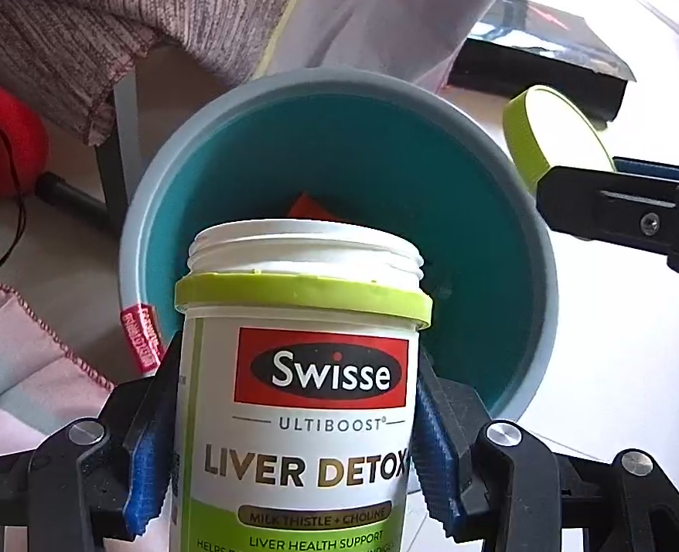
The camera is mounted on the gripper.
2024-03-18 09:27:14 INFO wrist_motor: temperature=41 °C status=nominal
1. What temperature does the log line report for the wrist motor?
41 °C
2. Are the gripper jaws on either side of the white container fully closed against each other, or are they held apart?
The gripper jaws are held apart, with the container between them.
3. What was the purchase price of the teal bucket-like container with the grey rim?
The photo does not show what the container cost, so its price cannot be determined.
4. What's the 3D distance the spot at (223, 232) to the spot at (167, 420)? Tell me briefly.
Roughly 4.0 cm.
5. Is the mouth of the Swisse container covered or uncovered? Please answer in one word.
Uncovered
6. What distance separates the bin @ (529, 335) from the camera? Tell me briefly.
24.8 cm, roughly.
